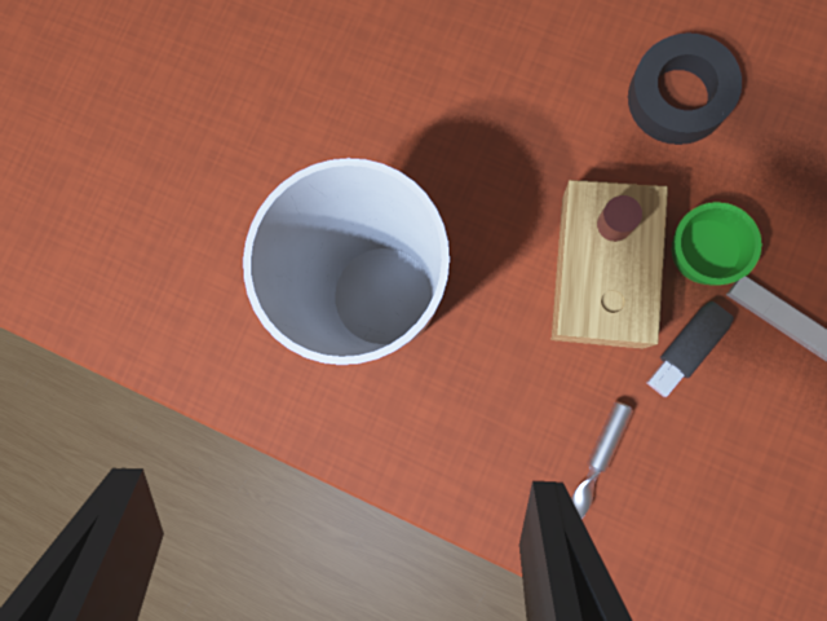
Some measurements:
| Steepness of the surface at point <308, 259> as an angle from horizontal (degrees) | 83 deg |
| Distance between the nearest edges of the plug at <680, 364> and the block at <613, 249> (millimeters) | 9 mm |
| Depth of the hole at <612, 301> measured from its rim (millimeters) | 3 mm |
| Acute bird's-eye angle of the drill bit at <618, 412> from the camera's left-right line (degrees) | 64 deg |
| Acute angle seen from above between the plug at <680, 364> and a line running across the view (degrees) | 50 deg |
